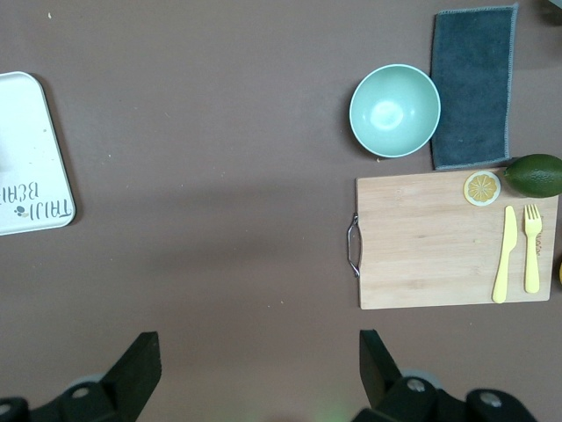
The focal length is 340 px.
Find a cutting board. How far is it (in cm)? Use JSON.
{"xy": [432, 245], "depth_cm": 58.2}
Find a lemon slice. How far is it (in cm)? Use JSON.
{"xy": [483, 186], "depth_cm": 55.4}
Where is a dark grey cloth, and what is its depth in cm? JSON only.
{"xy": [472, 39], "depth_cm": 52.1}
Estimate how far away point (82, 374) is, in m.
0.676
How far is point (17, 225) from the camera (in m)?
0.613
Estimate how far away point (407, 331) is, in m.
0.624
